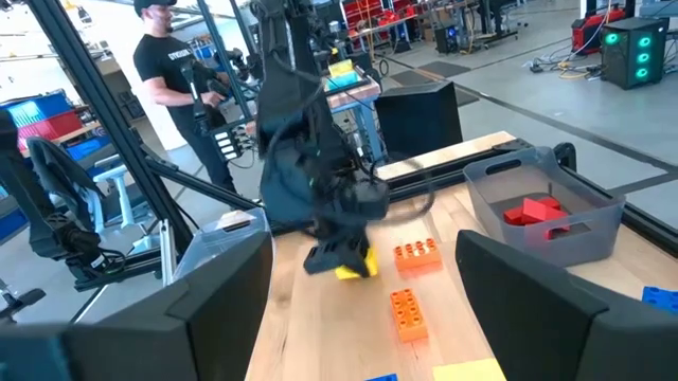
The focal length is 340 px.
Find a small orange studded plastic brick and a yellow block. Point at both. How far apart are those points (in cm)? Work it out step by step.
Small orange studded plastic brick: pixel (410, 324), depth ≈ 40.0 cm
Yellow block: pixel (371, 258), depth ≈ 52.1 cm
Difference in the image plane ≈ 6.3 cm
Depth difference = 52.1 - 40.0 = 12.1 cm
Straight-line distance = √(difference in the image plane² + depth difference²) = √(6.3² + 12.1²) = 13.6 cm
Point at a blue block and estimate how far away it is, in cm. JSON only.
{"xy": [662, 297], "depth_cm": 33.5}
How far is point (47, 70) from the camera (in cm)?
382.6
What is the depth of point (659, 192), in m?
1.70
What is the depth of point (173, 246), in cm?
69.1
